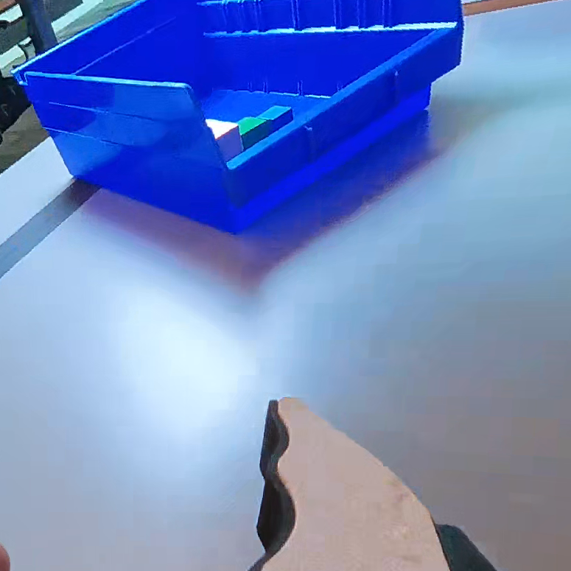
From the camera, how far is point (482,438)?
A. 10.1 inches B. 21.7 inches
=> A
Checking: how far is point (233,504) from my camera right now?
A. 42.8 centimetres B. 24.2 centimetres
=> B
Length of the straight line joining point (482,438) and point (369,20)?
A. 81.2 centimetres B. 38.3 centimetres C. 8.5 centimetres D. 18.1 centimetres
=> B
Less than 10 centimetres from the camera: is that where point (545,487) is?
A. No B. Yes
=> A
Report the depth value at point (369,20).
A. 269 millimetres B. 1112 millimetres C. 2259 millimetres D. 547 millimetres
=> D
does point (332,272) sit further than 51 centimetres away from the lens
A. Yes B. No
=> B
